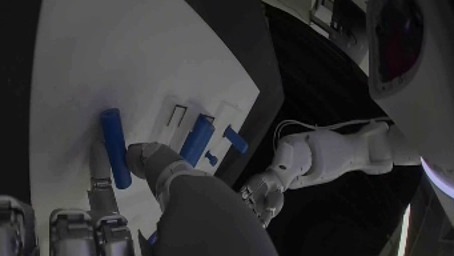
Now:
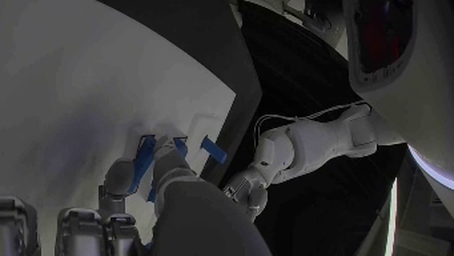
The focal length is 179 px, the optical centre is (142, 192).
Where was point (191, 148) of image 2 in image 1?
[216, 132]
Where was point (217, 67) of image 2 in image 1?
[245, 60]
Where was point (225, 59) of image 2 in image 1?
[253, 54]
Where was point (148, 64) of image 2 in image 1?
[188, 42]
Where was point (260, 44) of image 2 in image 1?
[285, 50]
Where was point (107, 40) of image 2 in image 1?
[157, 12]
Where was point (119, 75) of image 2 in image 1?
[163, 46]
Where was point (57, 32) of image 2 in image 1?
out of view
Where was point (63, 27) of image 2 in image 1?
out of view
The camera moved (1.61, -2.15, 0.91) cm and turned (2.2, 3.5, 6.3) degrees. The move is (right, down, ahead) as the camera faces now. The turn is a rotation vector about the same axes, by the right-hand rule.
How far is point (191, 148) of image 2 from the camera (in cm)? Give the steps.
In image 1: (216, 132)
Lens distortion: too large to triangulate
Depth by eye ≈ 27.3 cm
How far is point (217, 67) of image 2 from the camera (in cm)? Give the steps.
In image 1: (245, 60)
Lens distortion: too large to triangulate
Depth by eye ≈ 22.2 cm
